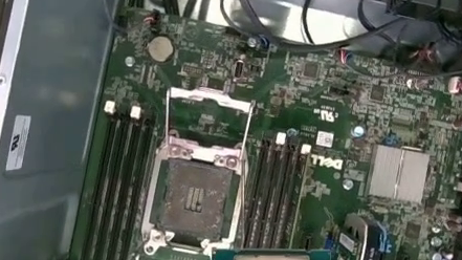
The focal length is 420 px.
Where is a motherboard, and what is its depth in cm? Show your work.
Location: (234, 142)
Endpoints: (86, 178), (454, 245)
Size in the image = √((454 - 86)² + (245 - 178)²) = 374 px
Actual size ≈ 30.8 cm
Distance from the camera = focal length · actual size / size in the image = 420 · 30.8 / 374 = 34.6 cm
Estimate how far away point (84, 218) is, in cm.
33.5
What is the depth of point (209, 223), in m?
0.335
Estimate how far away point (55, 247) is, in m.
0.317
